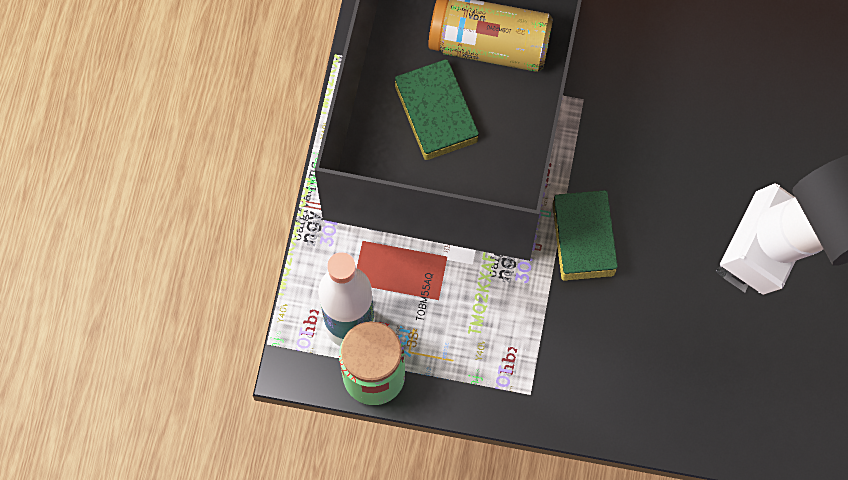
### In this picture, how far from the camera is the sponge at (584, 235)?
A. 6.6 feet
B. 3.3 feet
A. 6.6 feet

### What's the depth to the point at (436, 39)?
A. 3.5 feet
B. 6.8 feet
B. 6.8 feet

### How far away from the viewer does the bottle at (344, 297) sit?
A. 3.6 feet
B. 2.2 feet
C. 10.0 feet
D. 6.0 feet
D. 6.0 feet

